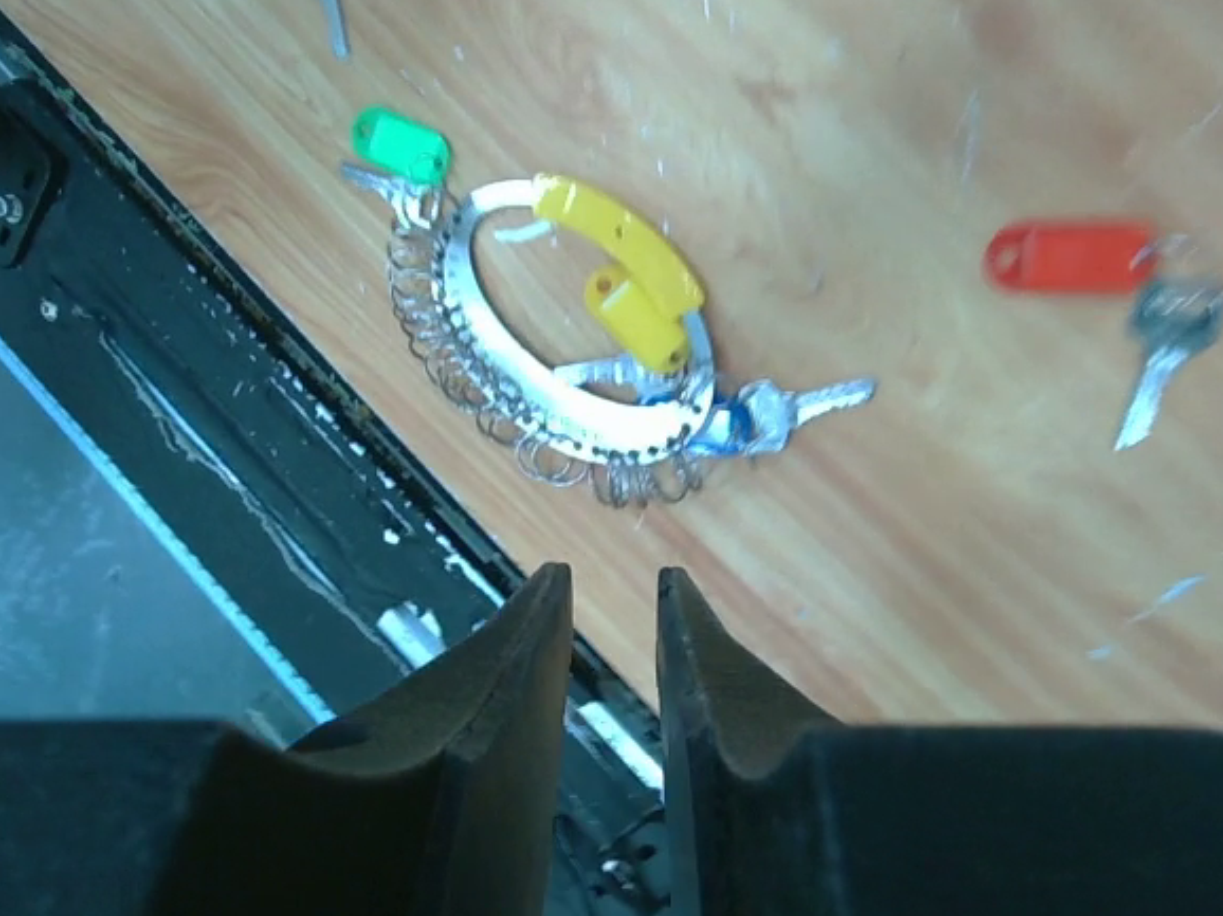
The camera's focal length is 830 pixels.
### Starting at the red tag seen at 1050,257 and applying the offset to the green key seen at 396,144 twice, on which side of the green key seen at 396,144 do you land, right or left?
left

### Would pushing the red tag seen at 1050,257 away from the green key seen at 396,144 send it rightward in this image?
yes

